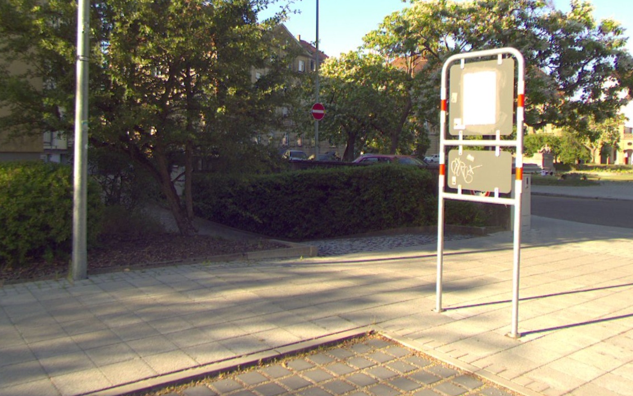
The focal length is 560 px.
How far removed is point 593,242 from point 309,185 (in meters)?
6.41

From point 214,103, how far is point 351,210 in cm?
680

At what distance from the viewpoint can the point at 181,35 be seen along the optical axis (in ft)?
18.8

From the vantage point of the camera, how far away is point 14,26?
551cm

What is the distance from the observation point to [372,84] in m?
39.1

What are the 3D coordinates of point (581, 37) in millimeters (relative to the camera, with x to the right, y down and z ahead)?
(12914, -7626, 28487)

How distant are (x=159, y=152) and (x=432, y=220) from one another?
19.1 ft

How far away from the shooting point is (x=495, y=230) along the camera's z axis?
10.4 meters

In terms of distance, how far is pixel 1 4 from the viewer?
5280 mm

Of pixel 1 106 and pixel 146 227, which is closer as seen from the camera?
pixel 1 106

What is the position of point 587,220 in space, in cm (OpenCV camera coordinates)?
(568, 43, 1260)

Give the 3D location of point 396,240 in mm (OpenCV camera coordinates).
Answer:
(1219, 623, 8969)

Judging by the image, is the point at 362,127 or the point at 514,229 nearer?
the point at 514,229

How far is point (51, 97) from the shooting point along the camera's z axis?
5.44m

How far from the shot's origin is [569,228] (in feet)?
35.2

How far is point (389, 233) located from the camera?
34.2 ft

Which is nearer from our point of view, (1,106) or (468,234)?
(1,106)

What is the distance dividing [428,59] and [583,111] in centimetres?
867

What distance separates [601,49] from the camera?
2840 centimetres

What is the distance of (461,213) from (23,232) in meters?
7.89

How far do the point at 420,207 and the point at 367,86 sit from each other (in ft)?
96.0

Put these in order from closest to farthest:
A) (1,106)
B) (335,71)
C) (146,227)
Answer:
(1,106) < (146,227) < (335,71)

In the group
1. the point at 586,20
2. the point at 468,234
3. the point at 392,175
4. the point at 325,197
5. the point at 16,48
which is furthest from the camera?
the point at 586,20
